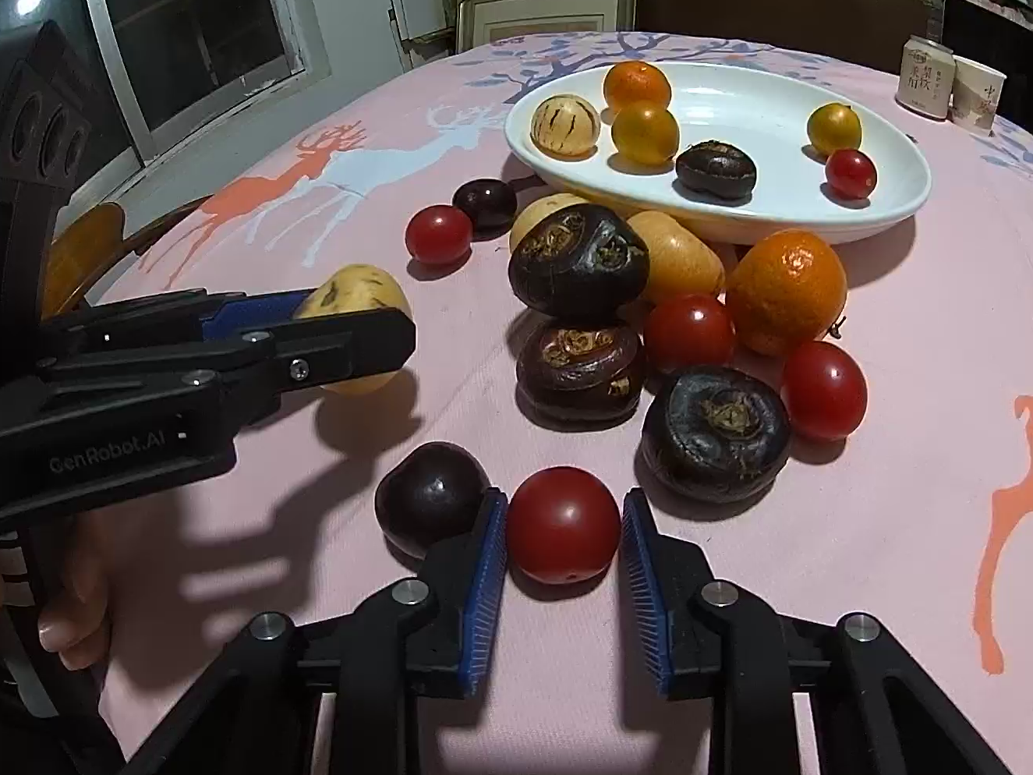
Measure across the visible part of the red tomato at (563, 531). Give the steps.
Actual span ≈ 3.0 cm
Edges: (563, 466), (563, 586)
Span in pixels = 586 - 466 = 120 px
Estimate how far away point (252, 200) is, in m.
0.314
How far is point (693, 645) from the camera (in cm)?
6.8
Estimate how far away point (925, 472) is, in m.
0.127
